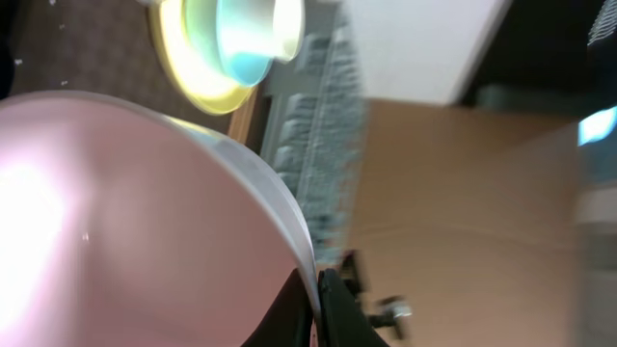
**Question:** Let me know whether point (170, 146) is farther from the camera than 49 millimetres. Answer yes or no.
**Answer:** yes

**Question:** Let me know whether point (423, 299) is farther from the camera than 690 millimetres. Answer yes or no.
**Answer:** yes

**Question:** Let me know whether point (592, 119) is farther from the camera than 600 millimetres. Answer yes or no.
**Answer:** yes

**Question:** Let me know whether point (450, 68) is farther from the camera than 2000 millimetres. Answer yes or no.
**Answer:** no

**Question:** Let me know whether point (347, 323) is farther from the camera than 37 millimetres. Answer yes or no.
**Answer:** yes

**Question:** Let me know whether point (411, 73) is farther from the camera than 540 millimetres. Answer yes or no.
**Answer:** yes

